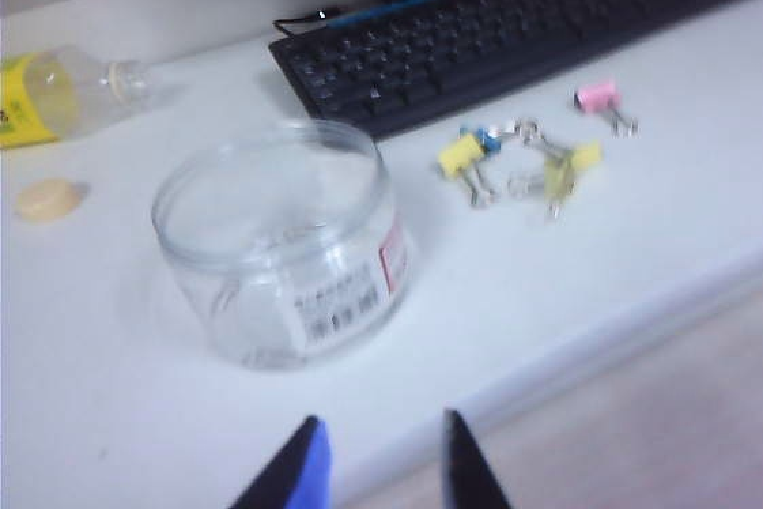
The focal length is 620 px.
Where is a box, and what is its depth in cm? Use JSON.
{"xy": [287, 244], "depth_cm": 23.2}
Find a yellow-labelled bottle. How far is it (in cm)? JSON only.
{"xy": [55, 94], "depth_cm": 44.0}
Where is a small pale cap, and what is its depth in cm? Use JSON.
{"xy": [48, 200], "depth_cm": 37.6}
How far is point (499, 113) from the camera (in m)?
0.405
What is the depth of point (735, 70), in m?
0.407
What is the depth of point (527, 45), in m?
0.432
